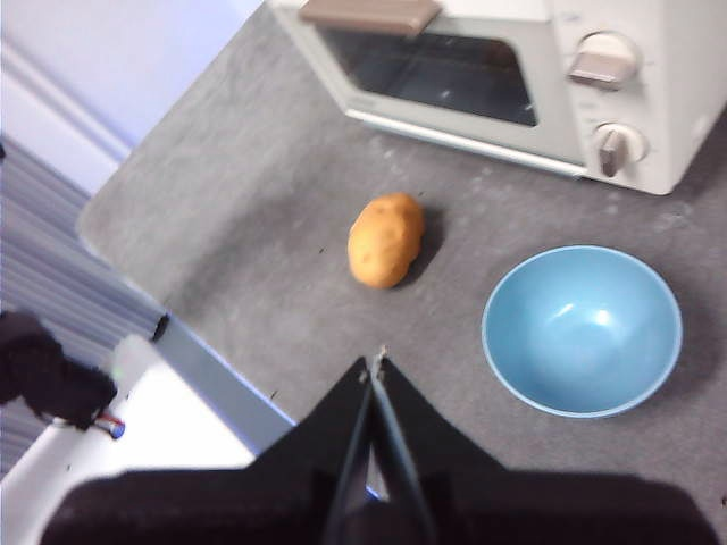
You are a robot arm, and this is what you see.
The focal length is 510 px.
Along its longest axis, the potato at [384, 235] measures 0.091 m.
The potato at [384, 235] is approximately 0.063 m in width.
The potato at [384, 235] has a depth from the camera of 0.449 m.
